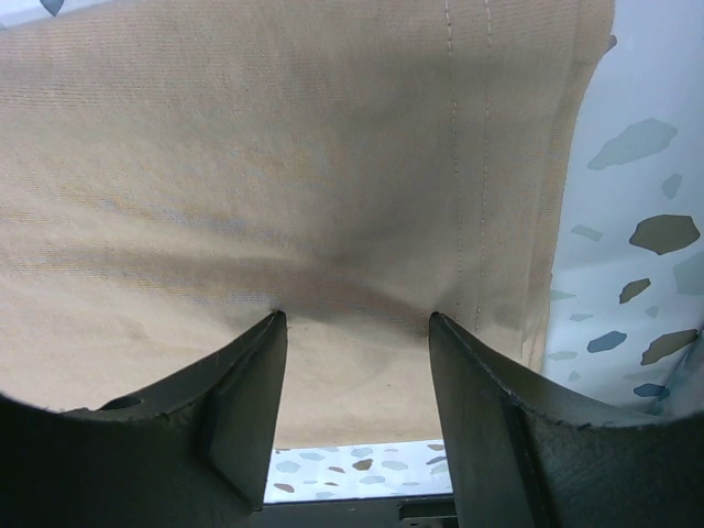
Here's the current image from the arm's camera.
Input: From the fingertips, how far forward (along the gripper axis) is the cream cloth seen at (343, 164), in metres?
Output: 0.011 metres.
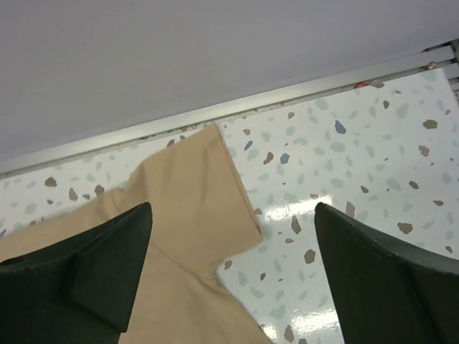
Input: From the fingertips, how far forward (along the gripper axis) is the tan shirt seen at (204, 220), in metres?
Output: 0.120 metres.
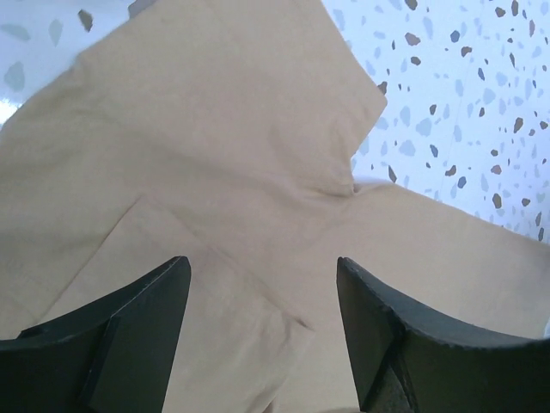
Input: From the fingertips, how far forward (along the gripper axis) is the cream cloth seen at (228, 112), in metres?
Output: 0.141 metres.
